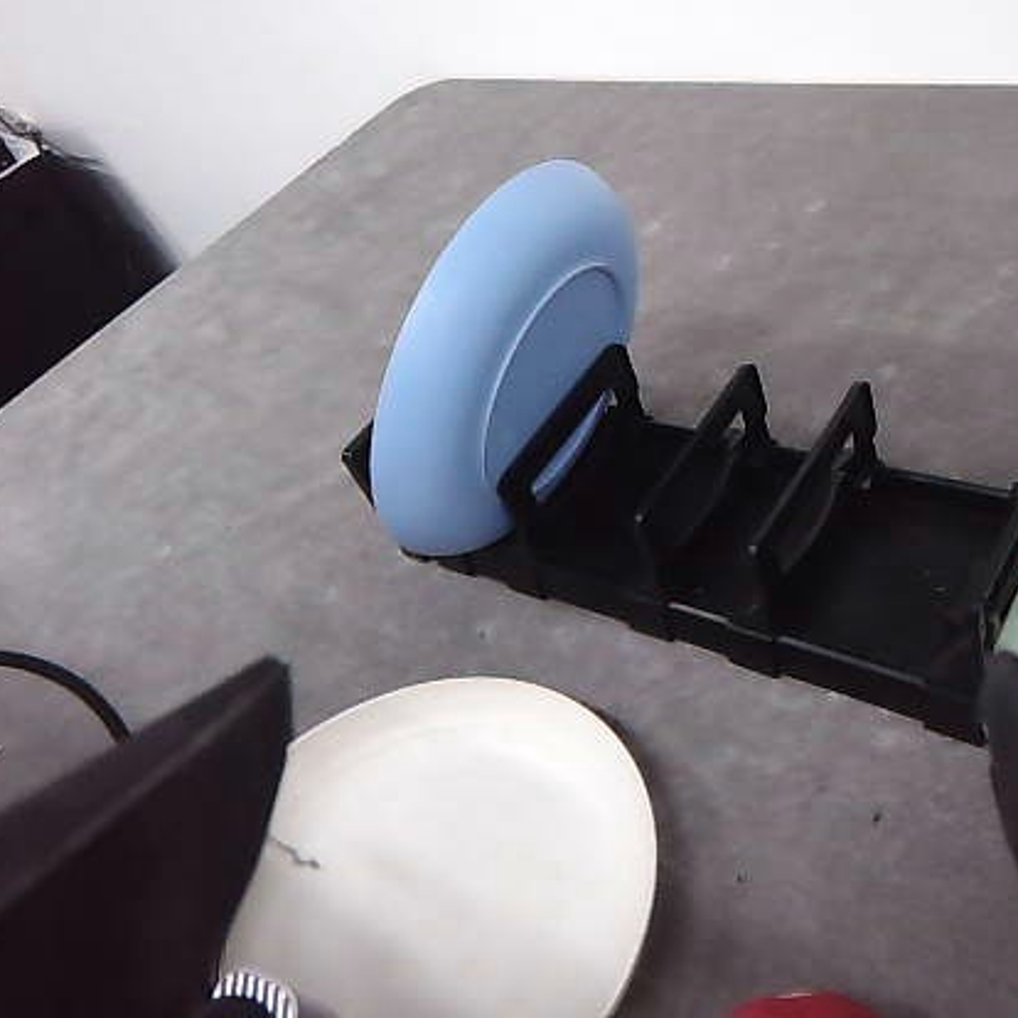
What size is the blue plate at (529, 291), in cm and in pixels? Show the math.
True size ≈ 18.3 cm
Edge pixels: (389, 528), (605, 185)
Size in pixels = √((605 - 389)² + (528 - 185)²) = 405 px
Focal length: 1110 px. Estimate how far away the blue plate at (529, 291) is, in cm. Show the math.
Depth = focal length · true size / size in pixels = 1110 · 18.3 / 405 = 50.2 cm
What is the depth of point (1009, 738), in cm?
11.4
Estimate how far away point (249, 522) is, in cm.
67.3
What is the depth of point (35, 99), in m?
1.689
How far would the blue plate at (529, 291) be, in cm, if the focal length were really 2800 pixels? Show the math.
Depth = focal length · true size / size in pixels = 2800 · 18.3 / 405 = 126.5 cm
